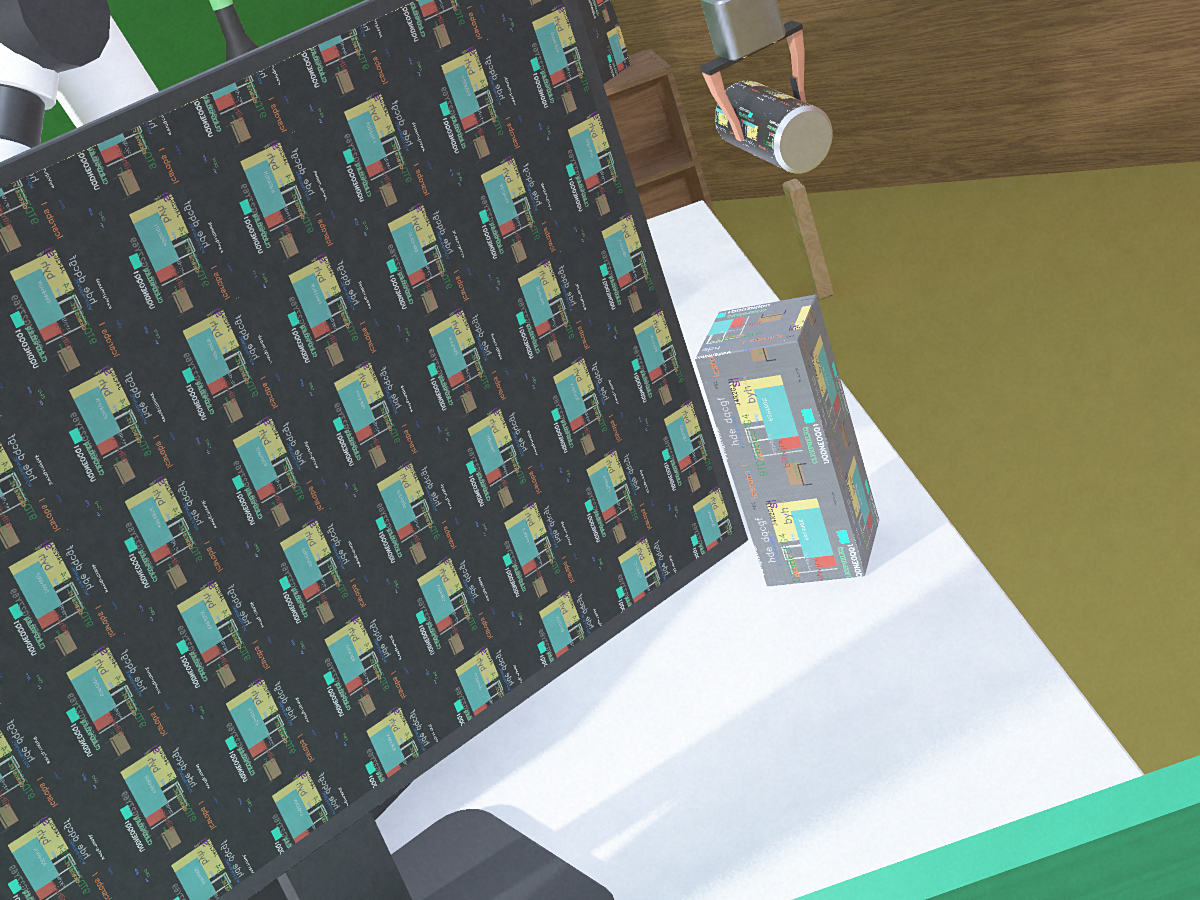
1. Depth to the box at x=789, y=441, please. Round it.
109 cm
2. dist the can at x=777, y=127 to the box at x=789, y=441? Round it.
57 cm
3. how far away is the spot at pixel x=105, y=846 from the camera in this shot
Round it.
79 cm
4. How far is it from the spot at pixel x=1174, y=494 over to the spot at pixel x=105, y=846? Round it.
191 cm
5. Where along the depth axis is the can at x=777, y=127, counting from the camera? Round it.
157 cm
